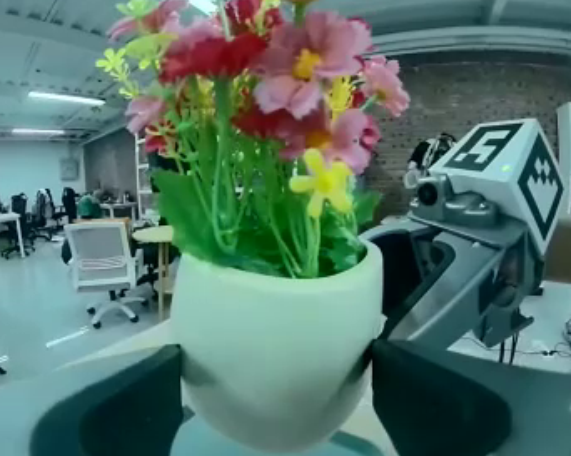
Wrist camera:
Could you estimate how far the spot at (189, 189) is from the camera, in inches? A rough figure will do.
3 in or so.
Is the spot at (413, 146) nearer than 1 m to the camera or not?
No
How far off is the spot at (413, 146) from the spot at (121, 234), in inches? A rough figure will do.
Straight line: 115 in.
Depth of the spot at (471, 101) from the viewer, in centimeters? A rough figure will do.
216 cm.
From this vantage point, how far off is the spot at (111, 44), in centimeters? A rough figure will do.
About 221 cm from the camera.
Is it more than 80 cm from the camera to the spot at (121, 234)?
Yes
